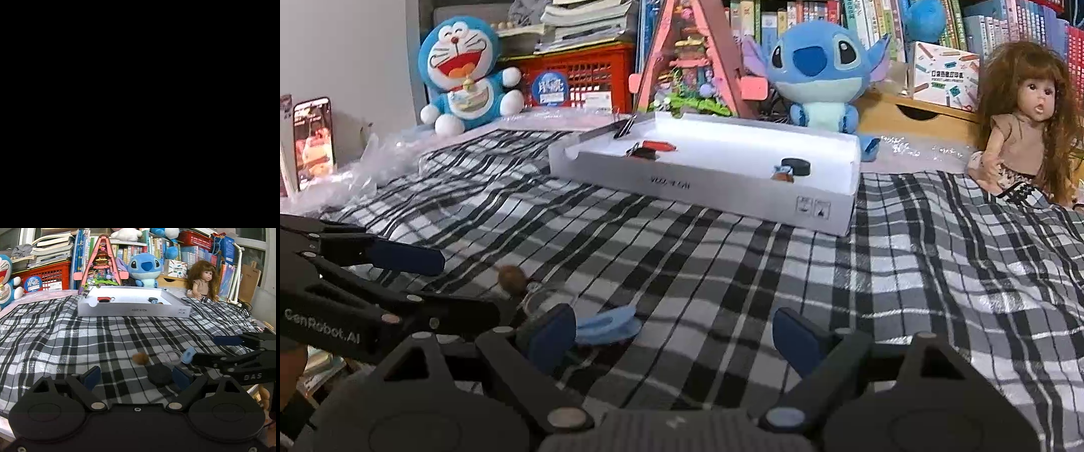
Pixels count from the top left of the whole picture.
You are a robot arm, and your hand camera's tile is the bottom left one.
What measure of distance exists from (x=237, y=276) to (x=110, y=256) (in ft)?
2.74

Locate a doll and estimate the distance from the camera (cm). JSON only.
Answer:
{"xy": [203, 279], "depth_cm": 56.9}

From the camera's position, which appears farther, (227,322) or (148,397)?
(227,322)

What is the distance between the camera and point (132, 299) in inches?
17.05

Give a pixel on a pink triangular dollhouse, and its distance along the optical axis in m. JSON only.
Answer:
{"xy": [102, 263], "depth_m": 0.433}

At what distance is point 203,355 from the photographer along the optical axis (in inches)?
6.73

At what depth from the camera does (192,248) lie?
58.6cm

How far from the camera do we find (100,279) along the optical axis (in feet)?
1.53

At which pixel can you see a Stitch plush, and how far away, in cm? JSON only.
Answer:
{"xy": [147, 271], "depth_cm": 47.1}

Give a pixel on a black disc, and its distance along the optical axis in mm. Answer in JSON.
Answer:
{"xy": [160, 373], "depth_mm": 163}

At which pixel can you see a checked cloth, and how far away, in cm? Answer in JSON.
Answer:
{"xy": [67, 339], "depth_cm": 20.6}

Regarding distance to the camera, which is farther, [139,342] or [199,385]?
[139,342]

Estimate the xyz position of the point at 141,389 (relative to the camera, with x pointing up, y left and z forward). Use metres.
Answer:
(-0.059, -0.004, 0.148)

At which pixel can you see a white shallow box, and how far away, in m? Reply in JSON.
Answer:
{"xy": [131, 311], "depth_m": 0.305}

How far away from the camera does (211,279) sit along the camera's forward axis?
1.841ft

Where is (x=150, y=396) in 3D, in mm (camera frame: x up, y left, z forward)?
(-65, -14, 141)

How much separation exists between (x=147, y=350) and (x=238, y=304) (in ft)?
2.87

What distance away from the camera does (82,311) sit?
0.911 feet

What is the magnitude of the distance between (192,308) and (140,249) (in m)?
0.40

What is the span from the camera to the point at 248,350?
0.771 ft

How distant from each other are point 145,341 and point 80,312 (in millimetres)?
165

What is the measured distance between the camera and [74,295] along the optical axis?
0.40 meters

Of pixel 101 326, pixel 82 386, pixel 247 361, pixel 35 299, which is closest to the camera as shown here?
pixel 82 386
